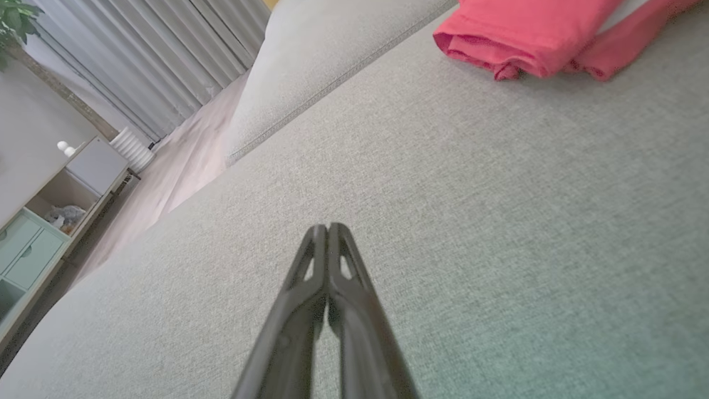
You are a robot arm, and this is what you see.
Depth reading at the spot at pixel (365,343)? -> About 6.5 cm.
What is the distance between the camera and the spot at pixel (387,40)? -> About 56.7 cm.
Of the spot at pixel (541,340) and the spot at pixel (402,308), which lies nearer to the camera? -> The spot at pixel (541,340).
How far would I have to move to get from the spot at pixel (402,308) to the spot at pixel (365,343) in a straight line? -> About 10.3 cm.
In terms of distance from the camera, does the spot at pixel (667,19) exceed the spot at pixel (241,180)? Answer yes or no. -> No.
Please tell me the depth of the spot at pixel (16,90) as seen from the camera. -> About 256.2 cm.
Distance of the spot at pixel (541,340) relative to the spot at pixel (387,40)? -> About 53.3 cm.
